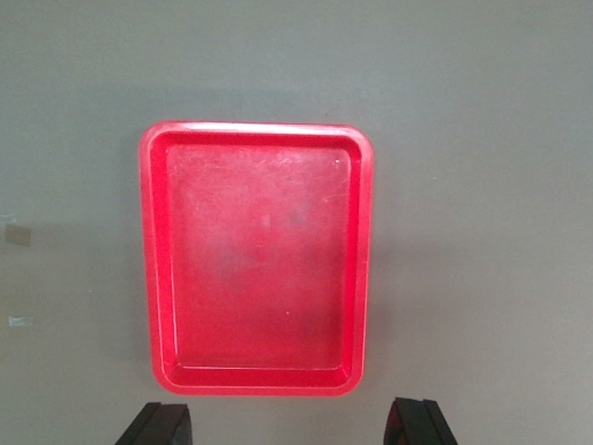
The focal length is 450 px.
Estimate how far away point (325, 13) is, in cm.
49.7
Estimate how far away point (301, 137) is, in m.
0.507
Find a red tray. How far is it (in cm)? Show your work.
Pixel: (256, 209)
Opposite edges: (253, 393), (257, 123)
Apparent size = sqrt((257 - 253)^2 + (393 - 123)^2) = 270 px
Real size: about 32.9 cm
Distance = focal length * real size / apparent size = 450 * 32.9 / 270 = 54.8 cm
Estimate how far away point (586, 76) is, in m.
0.519
